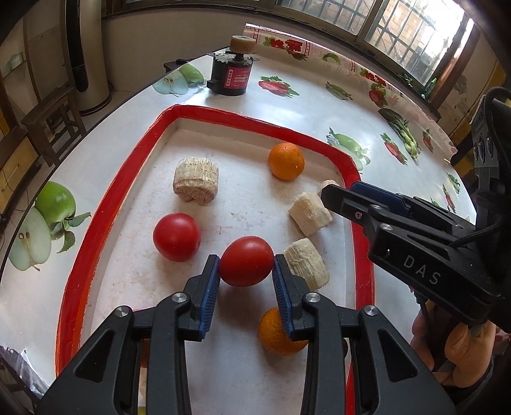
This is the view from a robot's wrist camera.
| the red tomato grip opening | 3.1 centimeters. |
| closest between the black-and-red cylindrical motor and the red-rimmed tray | The red-rimmed tray. |
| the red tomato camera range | 10.4 centimeters. |
